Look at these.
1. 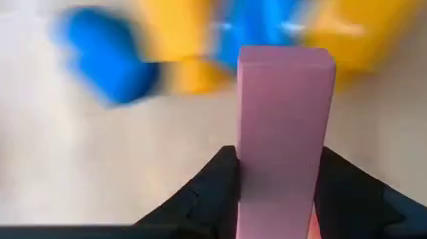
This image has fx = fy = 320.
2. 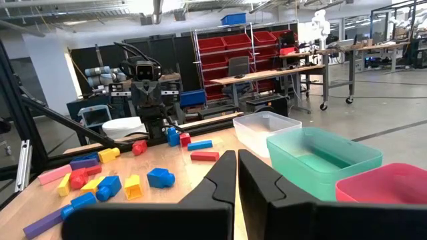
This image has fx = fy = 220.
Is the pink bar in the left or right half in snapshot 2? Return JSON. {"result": "left"}
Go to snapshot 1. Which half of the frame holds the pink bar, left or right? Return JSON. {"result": "right"}
